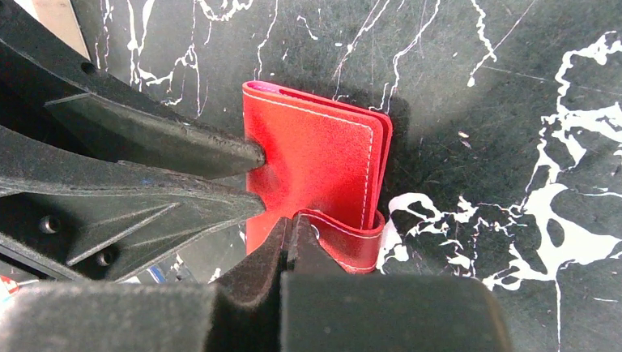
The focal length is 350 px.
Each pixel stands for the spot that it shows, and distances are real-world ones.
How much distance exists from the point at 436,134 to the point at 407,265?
61mm

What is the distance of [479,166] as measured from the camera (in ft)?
0.40

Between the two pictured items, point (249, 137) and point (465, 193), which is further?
point (249, 137)

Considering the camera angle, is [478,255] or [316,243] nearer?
[316,243]

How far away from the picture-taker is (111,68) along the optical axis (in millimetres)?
268

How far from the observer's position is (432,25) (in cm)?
11.6

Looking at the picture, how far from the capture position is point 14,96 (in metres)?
0.13

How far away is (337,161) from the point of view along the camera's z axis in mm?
142

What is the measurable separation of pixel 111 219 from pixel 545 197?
0.16m

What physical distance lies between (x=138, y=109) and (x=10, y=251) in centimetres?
6.8

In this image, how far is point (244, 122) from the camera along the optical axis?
0.17 m

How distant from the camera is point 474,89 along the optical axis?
115mm

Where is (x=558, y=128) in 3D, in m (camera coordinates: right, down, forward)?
(0.074, -0.014, 0.104)

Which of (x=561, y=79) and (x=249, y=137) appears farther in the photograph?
(x=249, y=137)

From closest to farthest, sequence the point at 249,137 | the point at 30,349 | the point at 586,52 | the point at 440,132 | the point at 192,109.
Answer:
the point at 30,349
the point at 586,52
the point at 440,132
the point at 249,137
the point at 192,109

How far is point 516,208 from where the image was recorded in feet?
0.39

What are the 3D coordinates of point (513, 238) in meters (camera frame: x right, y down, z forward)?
(0.071, 0.022, 0.122)

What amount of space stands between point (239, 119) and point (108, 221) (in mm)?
83

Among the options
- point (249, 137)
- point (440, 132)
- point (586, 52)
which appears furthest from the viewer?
point (249, 137)

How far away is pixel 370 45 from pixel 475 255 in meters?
0.09

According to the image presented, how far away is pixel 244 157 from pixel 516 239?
0.12 metres

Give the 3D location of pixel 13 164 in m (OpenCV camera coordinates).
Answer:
(-0.089, -0.004, 0.104)

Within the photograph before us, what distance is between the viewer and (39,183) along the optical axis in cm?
10.6
